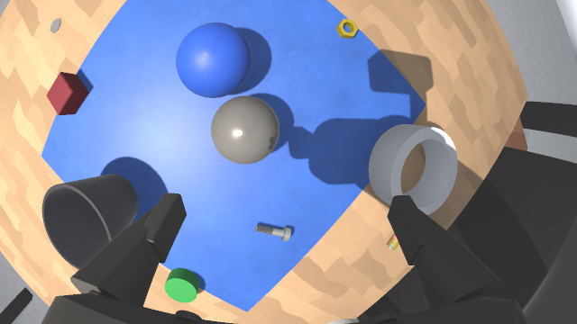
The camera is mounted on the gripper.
1. Which one is closer to the lens, the ball @ (244, 130) or the nut @ (349, 25), in this image? Return JSON.
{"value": "ball"}
2. What distance is there between the cylinder @ (182, 285) and the nut @ (349, 25)? I need it in cm. Roughly is fine. Return JSON.
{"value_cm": 35}
3. What's the depth to the block @ (67, 94)? I need it in cm. Roughly is fine. Return JSON.
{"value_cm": 16}
4. How far off is the surface at (313, 266) from whoever took this picture? I need it in cm. Roughly is fine. Return JSON.
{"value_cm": 28}
5. Is the cup @ (81, 220) further away from the camera than the cylinder @ (182, 285)? Return JSON.
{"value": false}
6. Please report the distance between the lens and the surface at (516, 234). I need it in cm. Roughly is fine. Return JSON.
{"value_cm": 32}
7. Camera-to-bolt @ (275, 231) range? I need it in cm. Roughly is fine. Return JSON.
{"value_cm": 25}
